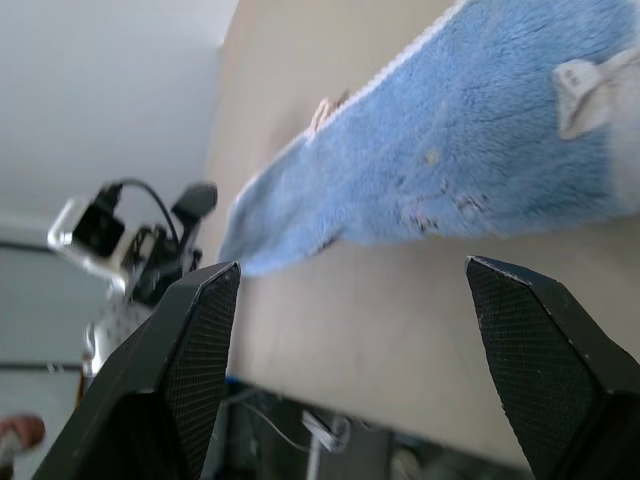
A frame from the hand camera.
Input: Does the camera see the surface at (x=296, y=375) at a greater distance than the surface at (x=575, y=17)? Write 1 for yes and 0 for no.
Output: 1
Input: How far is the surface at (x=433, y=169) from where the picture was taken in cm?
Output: about 17.0 cm
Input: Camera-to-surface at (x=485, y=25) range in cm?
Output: about 15.8 cm
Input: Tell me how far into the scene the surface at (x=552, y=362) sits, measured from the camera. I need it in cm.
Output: about 6.7 cm
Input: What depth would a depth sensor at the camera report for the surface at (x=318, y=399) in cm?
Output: about 26.5 cm
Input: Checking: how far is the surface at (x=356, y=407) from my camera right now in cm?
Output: about 22.4 cm
